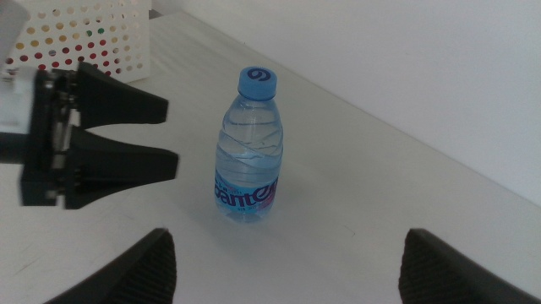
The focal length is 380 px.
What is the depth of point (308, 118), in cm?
55.8
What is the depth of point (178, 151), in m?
0.47
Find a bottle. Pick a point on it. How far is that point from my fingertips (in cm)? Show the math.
Where the fingertips would meet: at (291, 253), depth ≈ 11.9 cm
Bottle: at (250, 139), depth ≈ 33.2 cm
Forward = object depth - fingertip depth = 33.2 - 11.9 = 21.3 cm
Right of the fingertips ≈ -2.4 cm
Down from the fingertips ≈ -4.2 cm
Distance = sqrt(forward^2 + right^2 + down^2) = sqrt(21.3^2 + (-2.4)^2 + (-4.2)^2) = 21.8 cm
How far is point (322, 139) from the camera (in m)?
0.53
